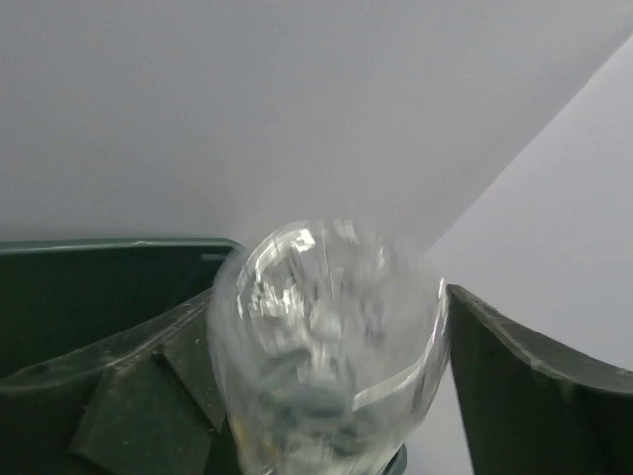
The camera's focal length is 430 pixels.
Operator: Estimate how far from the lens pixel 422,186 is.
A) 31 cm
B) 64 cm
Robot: B)
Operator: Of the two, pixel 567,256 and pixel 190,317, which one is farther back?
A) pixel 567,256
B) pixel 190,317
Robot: A)
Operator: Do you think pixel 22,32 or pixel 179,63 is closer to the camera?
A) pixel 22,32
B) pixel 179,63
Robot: A)
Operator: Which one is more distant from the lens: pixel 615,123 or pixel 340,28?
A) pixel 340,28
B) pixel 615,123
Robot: B)
